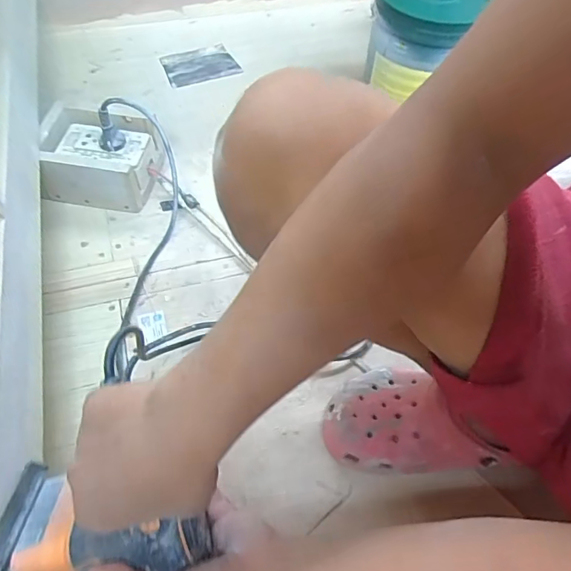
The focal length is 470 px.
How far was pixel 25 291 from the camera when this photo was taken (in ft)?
1.581

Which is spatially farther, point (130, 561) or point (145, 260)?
point (145, 260)

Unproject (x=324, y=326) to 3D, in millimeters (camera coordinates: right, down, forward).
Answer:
(20, 21, 239)

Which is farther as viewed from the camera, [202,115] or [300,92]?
[202,115]

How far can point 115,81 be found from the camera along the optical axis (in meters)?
0.877

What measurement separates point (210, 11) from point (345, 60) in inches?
12.14

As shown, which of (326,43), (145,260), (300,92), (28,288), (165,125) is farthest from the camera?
(326,43)

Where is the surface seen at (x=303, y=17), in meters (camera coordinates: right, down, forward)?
(0.041, -0.597, 1.054)

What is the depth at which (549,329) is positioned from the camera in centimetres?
30.5

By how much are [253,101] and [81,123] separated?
0.515 meters

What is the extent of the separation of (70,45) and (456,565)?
1.013 meters

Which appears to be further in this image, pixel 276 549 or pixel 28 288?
pixel 28 288

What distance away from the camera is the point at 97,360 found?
1.833 feet

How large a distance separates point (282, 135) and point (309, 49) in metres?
0.821

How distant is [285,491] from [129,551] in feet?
0.644

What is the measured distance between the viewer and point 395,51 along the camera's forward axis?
2.261ft

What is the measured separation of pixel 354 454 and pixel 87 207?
0.500 metres

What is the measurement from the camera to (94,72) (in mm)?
877

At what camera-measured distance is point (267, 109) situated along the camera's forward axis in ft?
0.911

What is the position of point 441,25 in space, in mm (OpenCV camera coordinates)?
(210, -349, 635)

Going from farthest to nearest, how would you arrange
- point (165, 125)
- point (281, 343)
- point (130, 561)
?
point (165, 125), point (130, 561), point (281, 343)

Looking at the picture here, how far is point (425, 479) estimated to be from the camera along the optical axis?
19.48 inches

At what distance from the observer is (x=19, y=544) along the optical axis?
0.306 m
